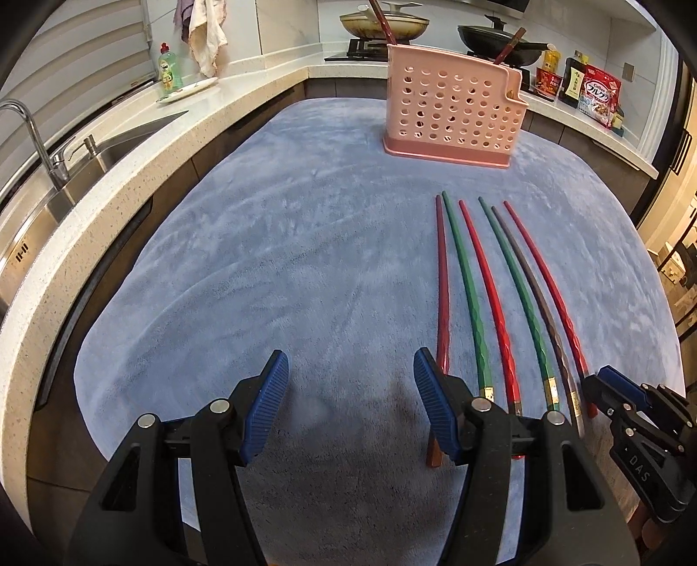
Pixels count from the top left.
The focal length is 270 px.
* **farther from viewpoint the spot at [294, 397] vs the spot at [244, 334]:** The spot at [244, 334].
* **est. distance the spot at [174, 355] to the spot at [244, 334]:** 2.4 inches.
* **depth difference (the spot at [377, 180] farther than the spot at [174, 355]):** 4.5 inches.
